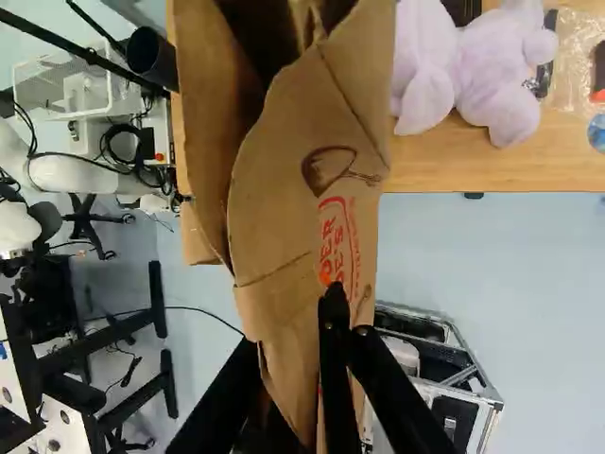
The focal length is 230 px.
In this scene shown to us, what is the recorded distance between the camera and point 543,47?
28.5 centimetres

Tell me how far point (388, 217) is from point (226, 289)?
1.125m

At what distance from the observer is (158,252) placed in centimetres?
165.0

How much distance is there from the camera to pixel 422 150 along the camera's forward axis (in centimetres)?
45.9

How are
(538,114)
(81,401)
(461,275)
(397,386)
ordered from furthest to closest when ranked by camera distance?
(81,401) → (461,275) → (538,114) → (397,386)

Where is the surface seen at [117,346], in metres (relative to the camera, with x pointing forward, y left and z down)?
(1.860, 1.619, 0.934)

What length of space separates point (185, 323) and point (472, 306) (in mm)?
1831

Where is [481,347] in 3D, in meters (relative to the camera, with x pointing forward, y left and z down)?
(1.122, -0.862, 0.567)

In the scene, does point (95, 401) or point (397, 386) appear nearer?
point (397, 386)

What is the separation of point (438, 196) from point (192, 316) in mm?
1754

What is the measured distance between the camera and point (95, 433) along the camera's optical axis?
1209 mm

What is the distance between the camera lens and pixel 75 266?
6.433 feet

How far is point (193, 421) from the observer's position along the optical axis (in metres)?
0.083

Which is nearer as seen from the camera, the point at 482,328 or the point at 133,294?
the point at 482,328

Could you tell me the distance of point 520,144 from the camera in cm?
41.1

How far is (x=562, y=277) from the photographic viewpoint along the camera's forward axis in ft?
3.224

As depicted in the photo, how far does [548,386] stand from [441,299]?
2.142ft

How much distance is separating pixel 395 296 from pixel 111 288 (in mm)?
2211

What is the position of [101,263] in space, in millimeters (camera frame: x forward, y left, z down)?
(1849, 1737, 234)

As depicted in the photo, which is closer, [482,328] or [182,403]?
[482,328]

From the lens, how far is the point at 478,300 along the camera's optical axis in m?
1.099

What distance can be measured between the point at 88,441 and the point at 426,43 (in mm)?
2157

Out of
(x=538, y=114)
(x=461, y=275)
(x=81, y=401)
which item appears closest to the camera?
(x=538, y=114)
